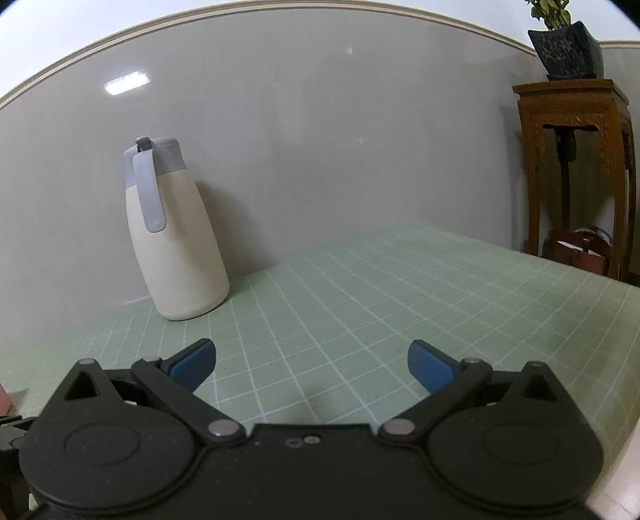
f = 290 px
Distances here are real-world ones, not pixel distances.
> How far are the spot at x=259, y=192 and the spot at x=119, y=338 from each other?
34.6 cm
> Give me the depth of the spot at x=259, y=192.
51.4 cm
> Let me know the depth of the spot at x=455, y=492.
3.6 cm
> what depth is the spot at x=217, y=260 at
42.4 cm
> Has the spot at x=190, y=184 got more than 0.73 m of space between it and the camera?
no
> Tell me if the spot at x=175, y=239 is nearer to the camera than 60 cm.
yes
